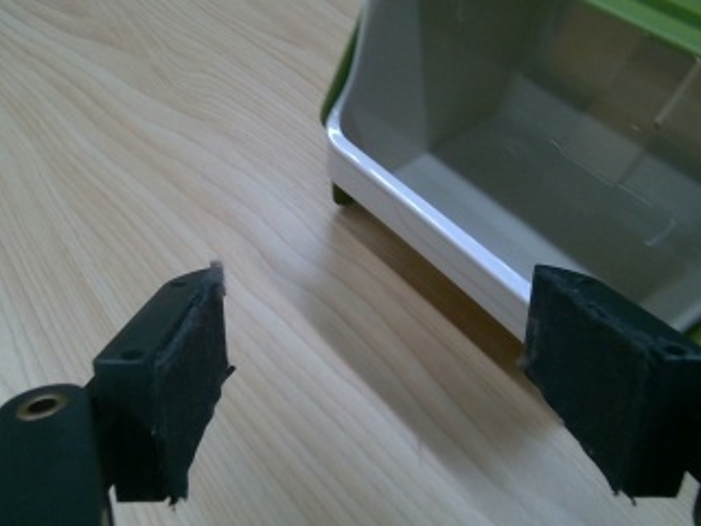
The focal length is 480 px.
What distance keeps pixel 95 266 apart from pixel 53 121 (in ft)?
0.35

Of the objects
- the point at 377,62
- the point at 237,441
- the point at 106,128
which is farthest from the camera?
the point at 106,128

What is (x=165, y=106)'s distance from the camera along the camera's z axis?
27.1 centimetres

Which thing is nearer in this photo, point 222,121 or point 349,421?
point 349,421

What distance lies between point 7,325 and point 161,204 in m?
0.08

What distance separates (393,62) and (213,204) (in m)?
0.11

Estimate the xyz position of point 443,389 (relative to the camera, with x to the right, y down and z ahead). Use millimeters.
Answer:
(37, 51, 192)

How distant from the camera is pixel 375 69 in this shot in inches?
7.58

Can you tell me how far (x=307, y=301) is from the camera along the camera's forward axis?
207 millimetres

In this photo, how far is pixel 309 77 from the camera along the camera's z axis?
0.30 meters

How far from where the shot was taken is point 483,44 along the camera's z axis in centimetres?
23.2

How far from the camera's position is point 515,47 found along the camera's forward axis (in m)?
0.25

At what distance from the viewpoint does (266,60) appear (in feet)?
1.01

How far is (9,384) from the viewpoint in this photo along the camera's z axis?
0.17m

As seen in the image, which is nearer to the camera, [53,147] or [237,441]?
[237,441]

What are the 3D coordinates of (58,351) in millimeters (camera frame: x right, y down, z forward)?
(-115, 35, 181)

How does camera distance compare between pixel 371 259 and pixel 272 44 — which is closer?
pixel 371 259

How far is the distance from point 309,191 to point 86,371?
13.1cm

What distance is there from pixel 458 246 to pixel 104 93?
231mm

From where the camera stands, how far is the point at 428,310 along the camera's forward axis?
0.697ft

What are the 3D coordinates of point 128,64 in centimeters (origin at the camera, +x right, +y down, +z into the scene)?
(-13.9, -12.4, 29.0)

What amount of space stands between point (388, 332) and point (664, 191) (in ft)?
0.50

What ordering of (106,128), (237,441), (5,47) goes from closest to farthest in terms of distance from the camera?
(237,441)
(106,128)
(5,47)
